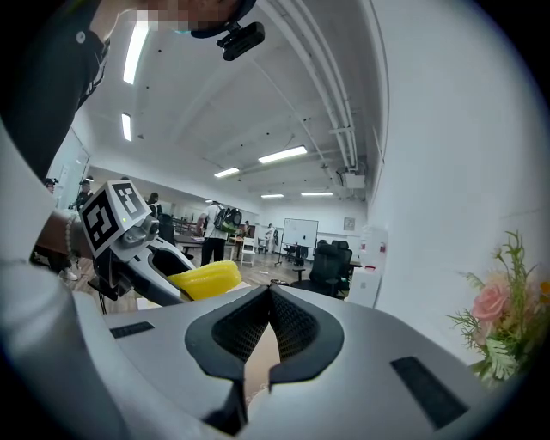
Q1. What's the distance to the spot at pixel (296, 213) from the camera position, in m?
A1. ~5.03 m

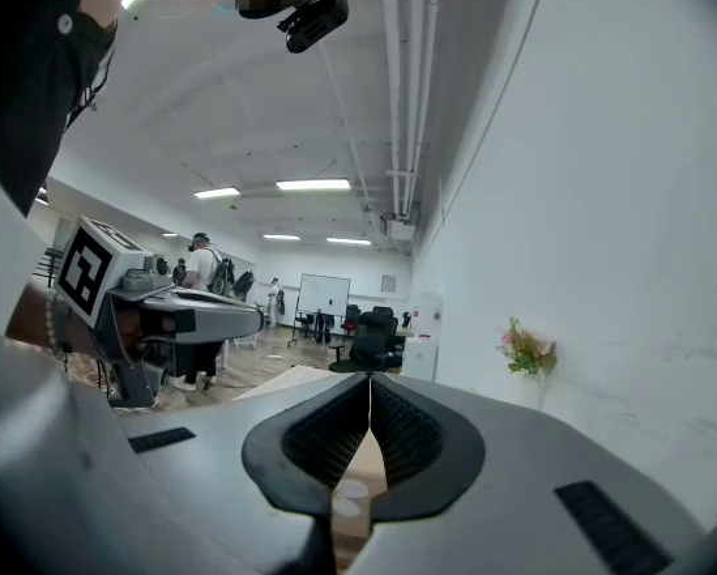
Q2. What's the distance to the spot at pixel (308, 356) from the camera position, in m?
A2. ~3.81 m

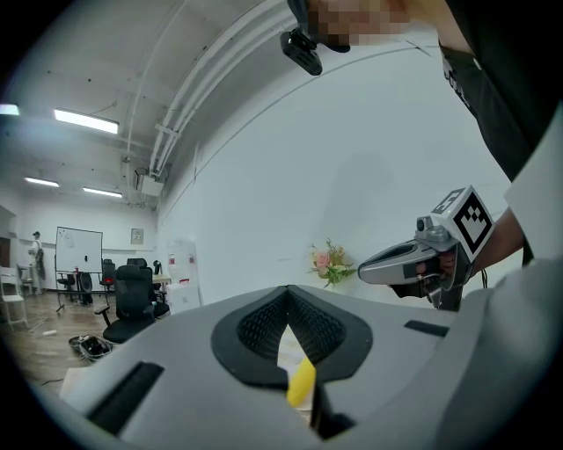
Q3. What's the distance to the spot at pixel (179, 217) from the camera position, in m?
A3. ~1.81 m

